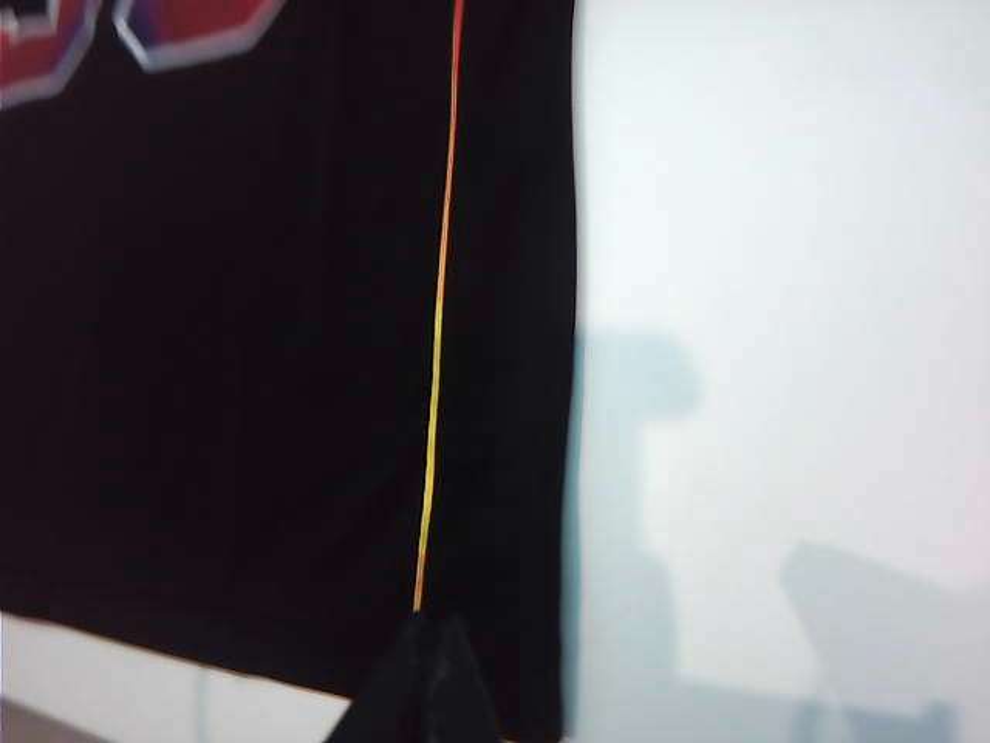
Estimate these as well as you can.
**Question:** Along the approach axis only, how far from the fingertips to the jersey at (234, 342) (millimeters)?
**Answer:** Still 157 mm.

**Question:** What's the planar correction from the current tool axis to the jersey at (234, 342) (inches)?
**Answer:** You'd move 3.6 in left and 1.7 in down.

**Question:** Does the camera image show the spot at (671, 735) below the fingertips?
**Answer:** Yes.

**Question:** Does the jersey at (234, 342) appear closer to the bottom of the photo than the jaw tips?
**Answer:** No.

